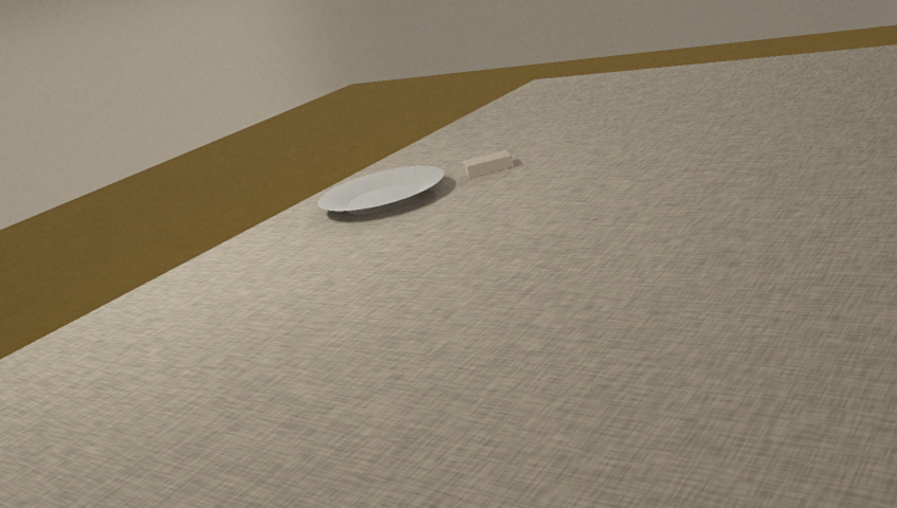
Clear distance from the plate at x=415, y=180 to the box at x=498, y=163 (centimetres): 3.0 cm
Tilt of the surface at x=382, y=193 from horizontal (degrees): 1°
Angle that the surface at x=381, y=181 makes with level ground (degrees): 22°
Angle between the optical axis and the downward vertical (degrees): 70°
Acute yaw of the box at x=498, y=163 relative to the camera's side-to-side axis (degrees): 8°
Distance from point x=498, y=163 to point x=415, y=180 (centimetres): 11.1 cm
